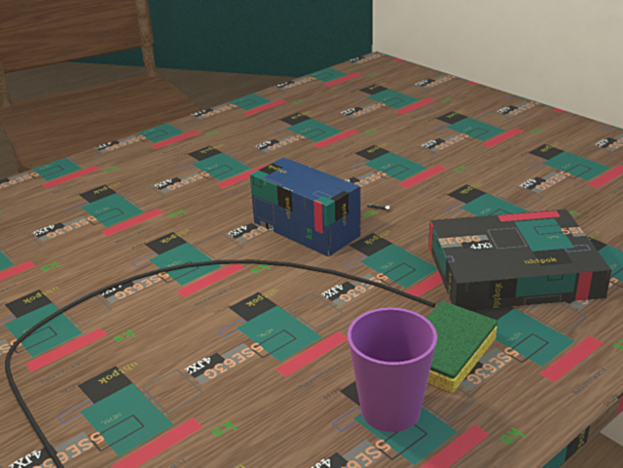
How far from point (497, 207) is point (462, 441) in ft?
1.449

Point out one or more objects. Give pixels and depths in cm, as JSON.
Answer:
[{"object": "box", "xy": [517, 259], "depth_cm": 89.7}]

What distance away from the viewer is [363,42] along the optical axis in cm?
318.1

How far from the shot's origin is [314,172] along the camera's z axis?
102.7 cm

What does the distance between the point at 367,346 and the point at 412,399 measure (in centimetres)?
6.8

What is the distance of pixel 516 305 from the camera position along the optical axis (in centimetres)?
88.8

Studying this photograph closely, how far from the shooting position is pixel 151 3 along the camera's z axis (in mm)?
3364

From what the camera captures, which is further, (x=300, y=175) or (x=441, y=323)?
(x=300, y=175)

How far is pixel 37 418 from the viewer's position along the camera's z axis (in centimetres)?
76.8

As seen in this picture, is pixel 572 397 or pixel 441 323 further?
pixel 441 323

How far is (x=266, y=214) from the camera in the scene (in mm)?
1042

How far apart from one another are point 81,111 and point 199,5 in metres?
1.548

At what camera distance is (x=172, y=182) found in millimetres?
1181

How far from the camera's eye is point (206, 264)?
984 millimetres

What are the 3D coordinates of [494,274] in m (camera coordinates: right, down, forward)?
(0.204, 0.045, 0.875)

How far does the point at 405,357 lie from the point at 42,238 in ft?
1.832

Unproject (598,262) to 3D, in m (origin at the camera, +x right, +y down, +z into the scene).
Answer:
(0.325, 0.033, 0.886)

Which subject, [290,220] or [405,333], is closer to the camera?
[405,333]
